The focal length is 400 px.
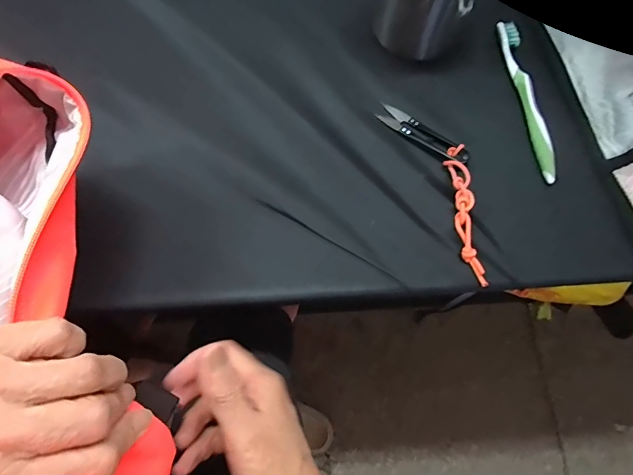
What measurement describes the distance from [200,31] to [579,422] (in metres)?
1.197

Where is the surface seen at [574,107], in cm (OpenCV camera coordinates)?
(25.6, -12.9, 39.5)

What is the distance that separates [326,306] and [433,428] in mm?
460

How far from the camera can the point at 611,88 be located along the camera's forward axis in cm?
38.0

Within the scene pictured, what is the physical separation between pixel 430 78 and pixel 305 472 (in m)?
0.385

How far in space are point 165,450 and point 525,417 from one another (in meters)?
1.026

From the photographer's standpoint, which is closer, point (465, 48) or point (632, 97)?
point (632, 97)

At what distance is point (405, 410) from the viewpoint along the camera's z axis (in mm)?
1008

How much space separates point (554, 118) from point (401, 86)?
6.03 inches

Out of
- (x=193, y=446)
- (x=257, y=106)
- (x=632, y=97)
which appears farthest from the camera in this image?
(x=257, y=106)

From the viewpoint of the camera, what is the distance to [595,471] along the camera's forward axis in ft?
3.189

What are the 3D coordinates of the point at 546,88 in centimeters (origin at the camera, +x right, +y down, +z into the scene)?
(23.2, -15.0, 40.0)

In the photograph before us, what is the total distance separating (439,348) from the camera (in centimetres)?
104.4

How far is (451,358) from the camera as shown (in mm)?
1041

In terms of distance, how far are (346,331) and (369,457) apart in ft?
0.991

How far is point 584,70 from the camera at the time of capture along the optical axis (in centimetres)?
39.6

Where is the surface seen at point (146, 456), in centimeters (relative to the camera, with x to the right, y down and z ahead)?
(-9.6, 12.4, 22.5)

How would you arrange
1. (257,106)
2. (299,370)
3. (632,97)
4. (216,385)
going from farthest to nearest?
(299,370) → (257,106) → (632,97) → (216,385)

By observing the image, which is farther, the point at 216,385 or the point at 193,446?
the point at 193,446

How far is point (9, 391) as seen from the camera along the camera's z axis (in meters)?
0.178

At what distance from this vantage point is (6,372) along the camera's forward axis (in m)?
0.182

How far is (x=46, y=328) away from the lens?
19.3 centimetres

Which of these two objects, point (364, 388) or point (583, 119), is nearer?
point (583, 119)
